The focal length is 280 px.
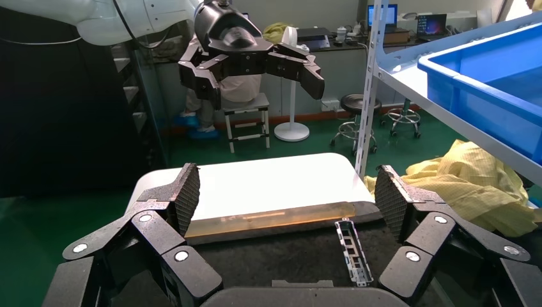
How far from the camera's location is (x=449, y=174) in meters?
0.65

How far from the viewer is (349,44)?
2.63m

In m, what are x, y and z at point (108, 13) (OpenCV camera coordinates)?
(-0.294, -0.257, 0.497)

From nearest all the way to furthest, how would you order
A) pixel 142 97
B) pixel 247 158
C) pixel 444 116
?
1. pixel 444 116
2. pixel 142 97
3. pixel 247 158

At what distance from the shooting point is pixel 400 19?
9.470 ft

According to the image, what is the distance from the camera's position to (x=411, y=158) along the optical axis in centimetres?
225.5

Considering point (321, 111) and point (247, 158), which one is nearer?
point (247, 158)

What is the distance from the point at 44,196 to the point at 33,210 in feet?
0.50

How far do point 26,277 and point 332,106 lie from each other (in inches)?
103.08

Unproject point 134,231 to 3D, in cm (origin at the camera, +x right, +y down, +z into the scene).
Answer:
(-4.9, 2.7, 9.8)

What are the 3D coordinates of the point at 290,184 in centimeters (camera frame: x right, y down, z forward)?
(4.6, 7.1, 71.8)

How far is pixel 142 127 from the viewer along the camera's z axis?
6.245 feet

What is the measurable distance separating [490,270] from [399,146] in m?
2.56

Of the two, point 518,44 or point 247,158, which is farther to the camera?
point 247,158

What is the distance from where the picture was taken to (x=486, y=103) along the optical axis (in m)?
0.34

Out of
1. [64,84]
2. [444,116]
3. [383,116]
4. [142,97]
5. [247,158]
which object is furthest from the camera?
[383,116]

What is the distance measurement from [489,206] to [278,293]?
0.66 meters

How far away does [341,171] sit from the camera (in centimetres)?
76.2

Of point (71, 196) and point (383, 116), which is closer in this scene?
point (71, 196)

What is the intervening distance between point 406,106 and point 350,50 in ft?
2.48

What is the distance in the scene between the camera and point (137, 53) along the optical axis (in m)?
1.77

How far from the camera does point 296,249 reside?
518mm

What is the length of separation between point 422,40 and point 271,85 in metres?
1.53
